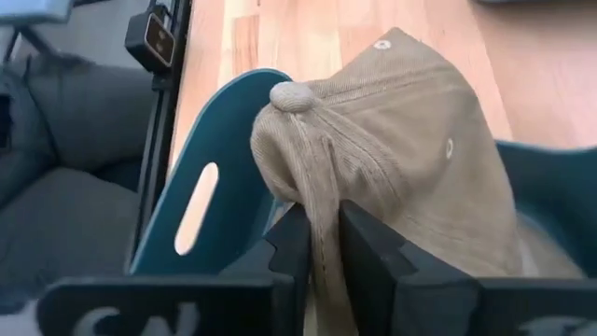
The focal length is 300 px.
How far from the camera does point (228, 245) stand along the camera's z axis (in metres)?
0.228

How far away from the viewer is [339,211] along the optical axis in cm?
9.9

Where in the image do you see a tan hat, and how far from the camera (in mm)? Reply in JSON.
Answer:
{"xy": [401, 121], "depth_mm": 114}

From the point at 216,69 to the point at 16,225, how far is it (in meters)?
0.561

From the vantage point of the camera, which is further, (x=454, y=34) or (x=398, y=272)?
(x=454, y=34)

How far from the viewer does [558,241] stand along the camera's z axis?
0.219m

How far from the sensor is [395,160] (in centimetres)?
10.5

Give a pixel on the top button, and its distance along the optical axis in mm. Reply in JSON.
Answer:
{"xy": [291, 95], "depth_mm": 100}

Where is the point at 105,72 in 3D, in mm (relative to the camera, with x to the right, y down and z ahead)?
(-450, -221, 706)

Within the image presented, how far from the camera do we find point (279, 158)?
0.321 ft

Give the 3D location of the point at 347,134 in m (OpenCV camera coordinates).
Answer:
(0.017, -0.011, 0.102)

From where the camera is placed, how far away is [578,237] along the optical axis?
0.678ft

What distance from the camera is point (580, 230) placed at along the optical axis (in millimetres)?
204

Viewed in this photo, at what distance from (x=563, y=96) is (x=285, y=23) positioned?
288 mm

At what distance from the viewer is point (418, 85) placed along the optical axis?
121 mm

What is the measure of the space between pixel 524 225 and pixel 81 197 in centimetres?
75.0

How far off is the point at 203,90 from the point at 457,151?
0.973ft

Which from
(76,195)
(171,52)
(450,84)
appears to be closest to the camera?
(450,84)

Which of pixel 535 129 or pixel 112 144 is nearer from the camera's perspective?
pixel 535 129
